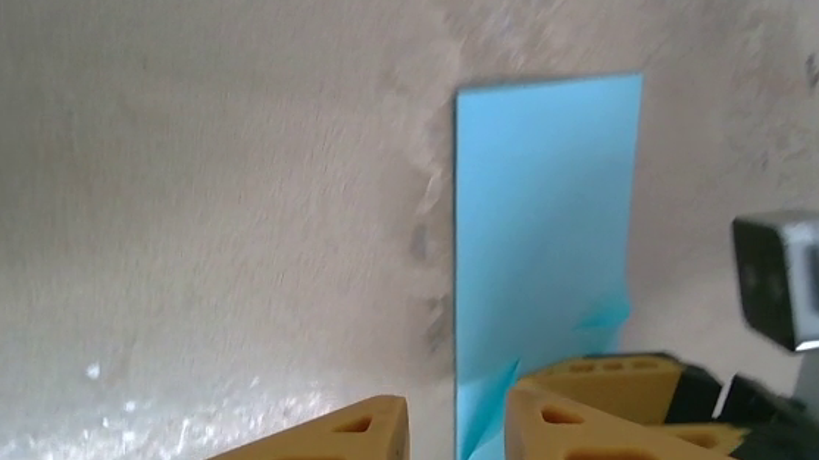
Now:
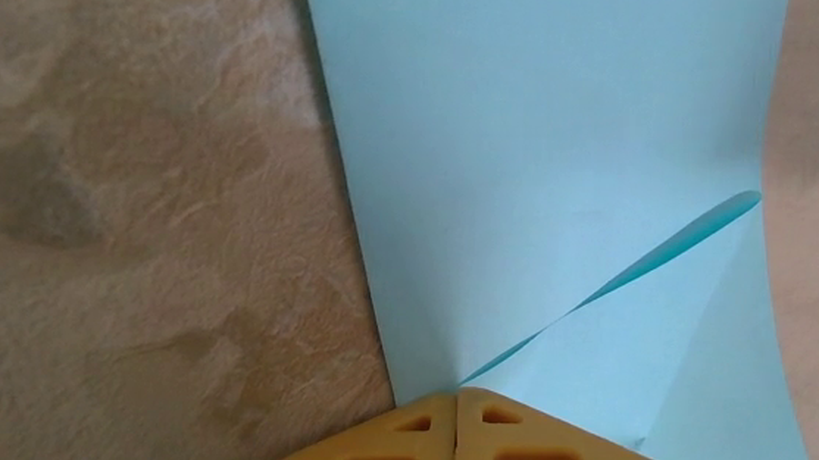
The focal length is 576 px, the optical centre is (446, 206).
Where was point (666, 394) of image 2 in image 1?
hidden
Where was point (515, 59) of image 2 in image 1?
[540, 221]
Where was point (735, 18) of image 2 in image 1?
[621, 217]
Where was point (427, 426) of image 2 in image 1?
on the gripper
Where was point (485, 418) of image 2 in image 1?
on the gripper
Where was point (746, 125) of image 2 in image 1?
[627, 267]
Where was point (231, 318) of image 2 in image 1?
[443, 296]
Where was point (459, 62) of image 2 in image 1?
[523, 219]
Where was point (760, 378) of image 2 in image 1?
hidden
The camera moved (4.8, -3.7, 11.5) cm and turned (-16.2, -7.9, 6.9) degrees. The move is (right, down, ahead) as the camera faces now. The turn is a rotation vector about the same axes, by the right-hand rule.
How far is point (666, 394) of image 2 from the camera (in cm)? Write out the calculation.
Same point in image 1: hidden, so can't triangulate
Estimated depth ≈ 14.4 cm
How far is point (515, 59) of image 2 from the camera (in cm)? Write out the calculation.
Same point in image 1: (540, 221)
Lens distortion: small
Without the rotation = (540, 221) rotated by (16.2, 7.9, -6.9) degrees = (620, 35)
Disparity in x = 620 - 515 = 105 px
Pixels from centre = 620 - 446 = 174 px
Depth = (focal length · move right - pixels from centre · move ahead) / disparity = (576 · 4.8 - 174 · 11.5) / 105 = (2764.8 - 2001) / 105 = 763.8 / 105 = 7.3 cm
